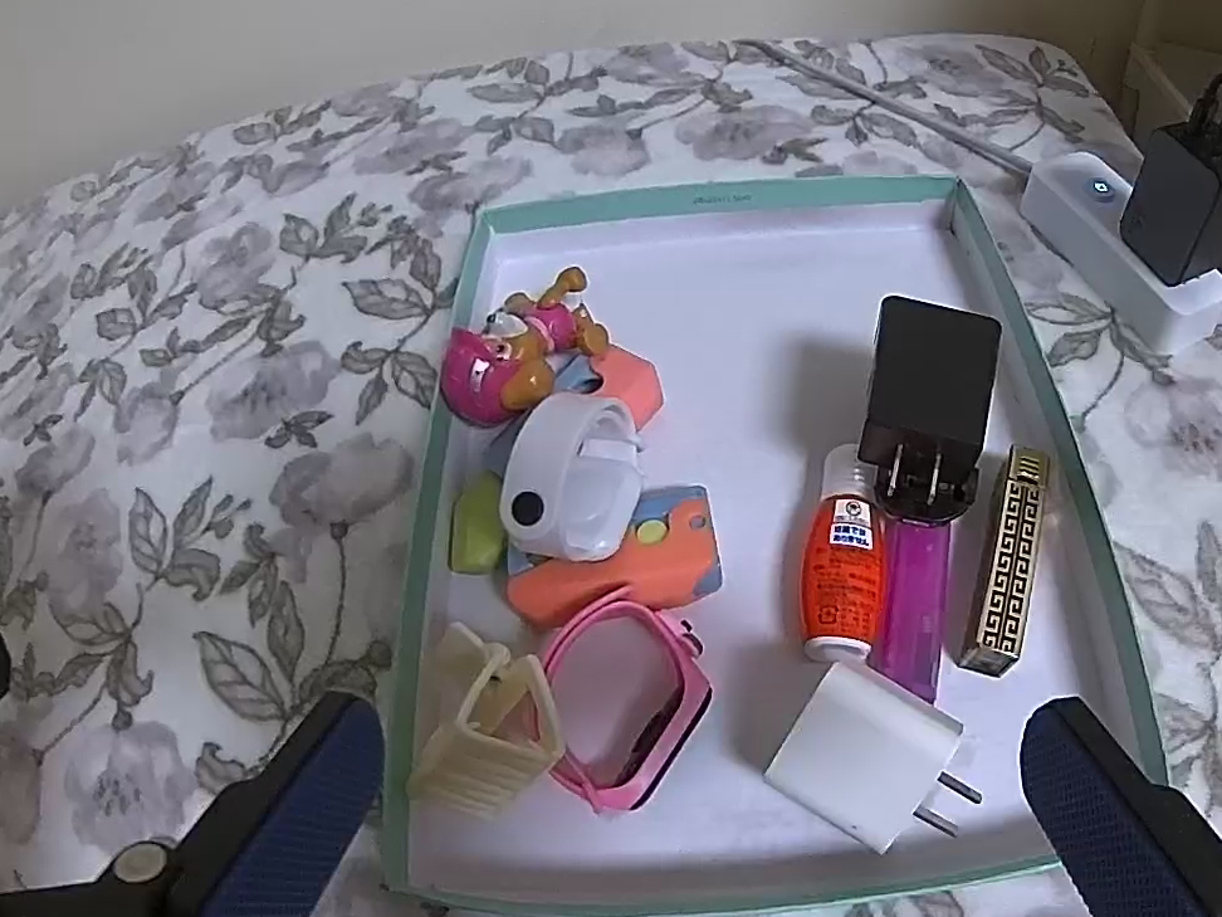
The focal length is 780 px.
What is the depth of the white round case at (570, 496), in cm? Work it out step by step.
Real size ≈ 4.8 cm
Edge pixels: (562, 558), (584, 394)
Size in pixels = sqrt((584 - 562)^2 + (558 - 394)^2) = 165 px
Depth = focal length * real size / size in pixels = 780 * 4.8 / 165 = 22.7 cm
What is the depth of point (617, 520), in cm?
23.9
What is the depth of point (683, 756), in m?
0.229
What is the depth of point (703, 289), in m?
0.337
